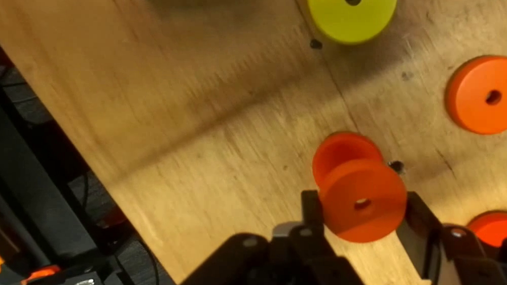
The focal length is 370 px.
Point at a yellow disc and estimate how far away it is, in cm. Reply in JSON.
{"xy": [352, 12], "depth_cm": 15.5}
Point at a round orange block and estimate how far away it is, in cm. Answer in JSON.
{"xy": [363, 201], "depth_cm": 15.6}
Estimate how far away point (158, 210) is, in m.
0.21
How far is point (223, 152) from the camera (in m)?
0.20
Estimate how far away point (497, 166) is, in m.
0.20
